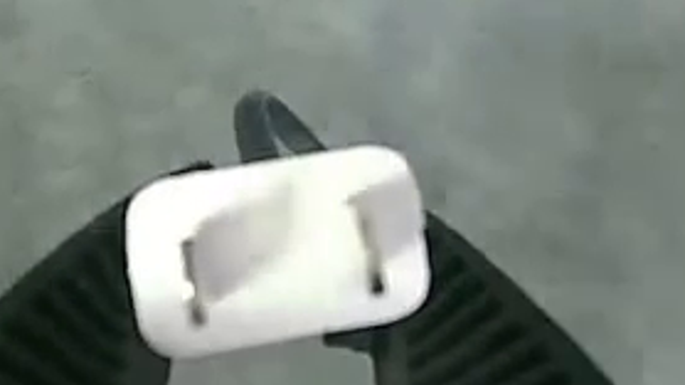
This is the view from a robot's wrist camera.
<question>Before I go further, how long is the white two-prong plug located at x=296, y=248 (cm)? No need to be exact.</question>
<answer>3 centimetres end to end.</answer>
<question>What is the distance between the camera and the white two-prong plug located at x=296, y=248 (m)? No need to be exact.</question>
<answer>I'd say 0.11 metres.</answer>
